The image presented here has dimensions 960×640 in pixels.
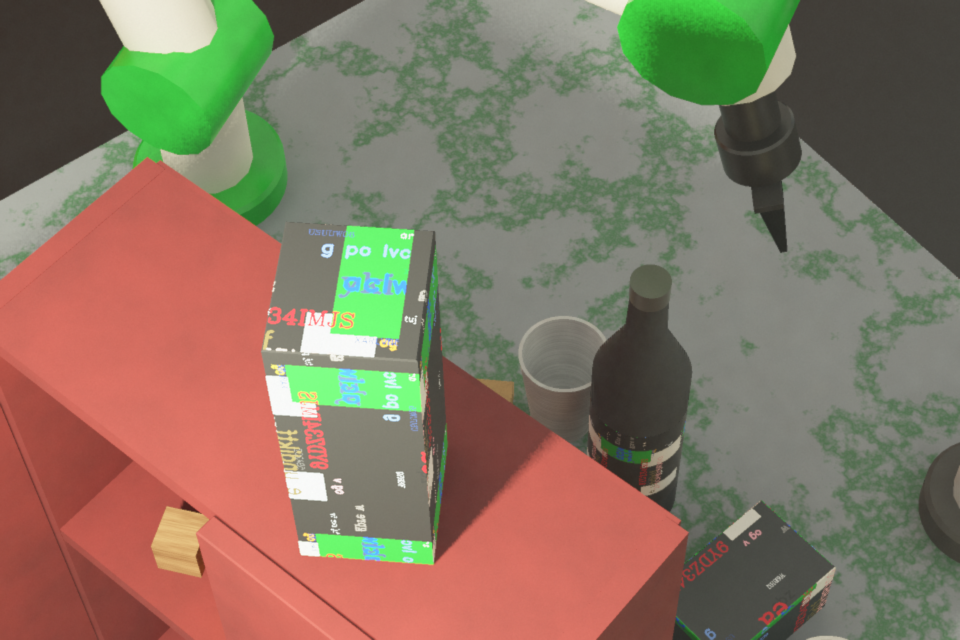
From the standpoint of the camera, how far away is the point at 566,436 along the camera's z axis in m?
1.621

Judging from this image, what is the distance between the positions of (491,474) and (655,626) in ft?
0.433

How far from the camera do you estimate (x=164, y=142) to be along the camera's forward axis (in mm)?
1670

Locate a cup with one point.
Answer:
[560,366]

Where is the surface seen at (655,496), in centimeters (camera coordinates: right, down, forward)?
(14.2, 14.2, 154.3)

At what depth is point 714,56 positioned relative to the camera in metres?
1.297

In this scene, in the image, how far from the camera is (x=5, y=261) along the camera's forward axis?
1754 millimetres

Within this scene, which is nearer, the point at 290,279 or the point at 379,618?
the point at 290,279

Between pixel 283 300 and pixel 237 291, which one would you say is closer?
pixel 283 300

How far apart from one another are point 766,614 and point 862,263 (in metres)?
0.409

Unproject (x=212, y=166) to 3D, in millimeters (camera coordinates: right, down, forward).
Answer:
(-241, -138, 1720)

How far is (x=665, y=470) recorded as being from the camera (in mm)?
1516

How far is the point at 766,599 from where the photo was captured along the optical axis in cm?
147.1

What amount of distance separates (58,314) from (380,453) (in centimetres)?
28.0

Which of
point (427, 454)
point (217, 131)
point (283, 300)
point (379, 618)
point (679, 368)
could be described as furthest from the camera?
point (217, 131)

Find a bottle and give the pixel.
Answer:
(641, 393)

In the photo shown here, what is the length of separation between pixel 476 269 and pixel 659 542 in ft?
2.455

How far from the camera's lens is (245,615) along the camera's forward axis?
107.0 centimetres

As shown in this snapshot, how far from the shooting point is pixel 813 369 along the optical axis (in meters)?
1.672
